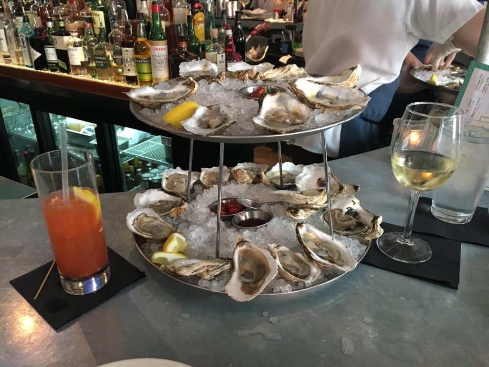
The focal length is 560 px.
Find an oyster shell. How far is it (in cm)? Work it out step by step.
Pixel: (328, 95)
Endpoints: (287, 86), (367, 102)
Span in pixels = √((367 − 287)² + (102 − 86)²) = 82 px
Real span ≈ 10.0 cm
Depth = focal length × real span ÷ span in pixels = 560 × 10.0 ÷ 82 = 68.3 cm
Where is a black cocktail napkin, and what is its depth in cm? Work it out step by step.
Pixel: (66, 301)
Endpoints: (26, 300), (143, 275)
Span in pixels = √((143 − 26)² + (300 − 275)²) = 120 px
Real span ≈ 13.8 cm
Depth = focal length × real span ÷ span in pixels = 560 × 13.8 ÷ 120 = 64.4 cm
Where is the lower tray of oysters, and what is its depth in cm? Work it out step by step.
Pixel: (253, 254)
Endpoints: (128, 227), (381, 232)
Span in pixels = √((381 − 128)² + (232 − 227)²) = 253 px
Real span ≈ 31.9 cm
Depth = focal length × real span ÷ span in pixels = 560 × 31.9 ÷ 253 = 70.6 cm
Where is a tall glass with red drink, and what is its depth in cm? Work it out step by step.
Pixel: (74, 220)
Endpoints: (58, 150), (88, 292)
Span in pixels = √((88 − 58)² + (292 − 150)²) = 145 px
Real span ≈ 16.4 cm
Depth = focal length × real span ÷ span in pixels = 560 × 16.4 ÷ 145 = 63.3 cm
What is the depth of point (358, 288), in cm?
65.7
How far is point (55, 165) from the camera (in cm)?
66.2
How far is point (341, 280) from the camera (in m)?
0.669
